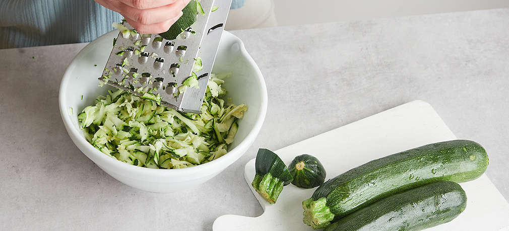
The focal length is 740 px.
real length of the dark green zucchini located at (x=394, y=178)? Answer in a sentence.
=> The length of the dark green zucchini located at (x=394, y=178) is about 0.214 metres.
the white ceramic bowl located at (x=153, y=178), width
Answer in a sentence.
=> Side to side, the width of the white ceramic bowl located at (x=153, y=178) is about 0.232 metres.
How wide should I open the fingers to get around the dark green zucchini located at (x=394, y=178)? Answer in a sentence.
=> From the image, the width of the dark green zucchini located at (x=394, y=178) is estimated at 0.042 metres.
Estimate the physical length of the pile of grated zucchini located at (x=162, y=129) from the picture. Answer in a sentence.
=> From one end to the other, the pile of grated zucchini located at (x=162, y=129) is roughly 0.173 metres.
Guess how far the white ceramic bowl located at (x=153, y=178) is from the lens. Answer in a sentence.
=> The depth of the white ceramic bowl located at (x=153, y=178) is 0.779 metres.
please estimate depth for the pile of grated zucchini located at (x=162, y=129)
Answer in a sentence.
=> Seen from the camera, the pile of grated zucchini located at (x=162, y=129) lies at a depth of 0.840 metres.
